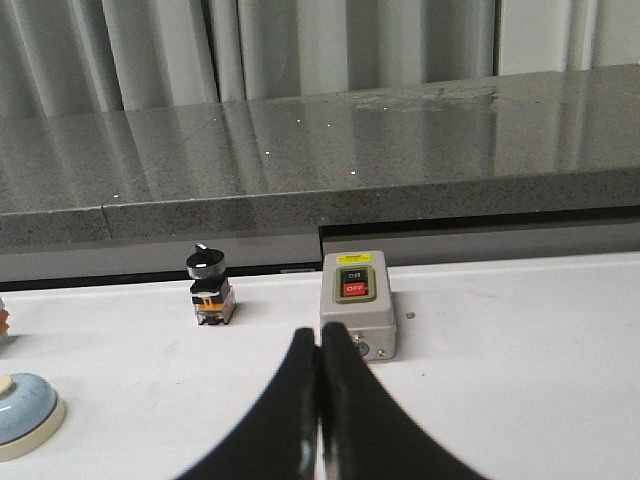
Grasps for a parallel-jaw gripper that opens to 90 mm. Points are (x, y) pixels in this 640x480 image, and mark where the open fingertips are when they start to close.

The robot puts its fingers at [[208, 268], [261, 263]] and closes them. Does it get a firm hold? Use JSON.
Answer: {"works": false, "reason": "finger_hits_object"}

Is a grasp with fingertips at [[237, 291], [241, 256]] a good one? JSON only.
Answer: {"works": false, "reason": "slips"}

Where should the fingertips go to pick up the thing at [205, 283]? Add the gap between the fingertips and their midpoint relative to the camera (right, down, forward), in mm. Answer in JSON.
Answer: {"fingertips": [[178, 284], [239, 269]], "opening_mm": 55, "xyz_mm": [-98, 44, 452]}

